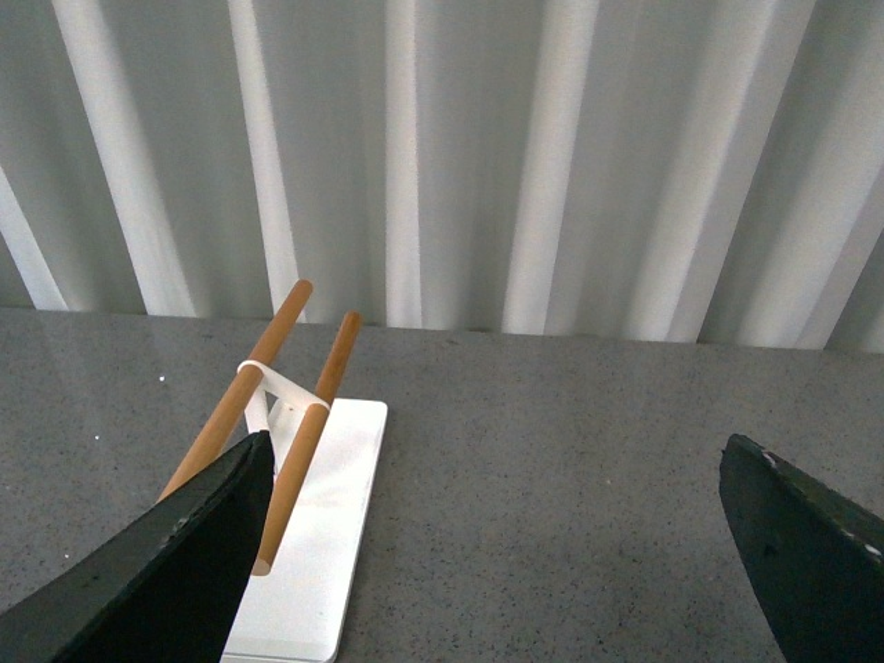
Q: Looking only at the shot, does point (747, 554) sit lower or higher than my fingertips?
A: In the shot, point (747, 554) appears lower than the fingertips.
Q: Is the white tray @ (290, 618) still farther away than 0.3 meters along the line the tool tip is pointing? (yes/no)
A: No
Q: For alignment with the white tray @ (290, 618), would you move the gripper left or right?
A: The answer is left.
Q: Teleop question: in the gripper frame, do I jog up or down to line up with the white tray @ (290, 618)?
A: It's down in the gripper's frame.
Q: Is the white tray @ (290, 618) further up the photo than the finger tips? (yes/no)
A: No.
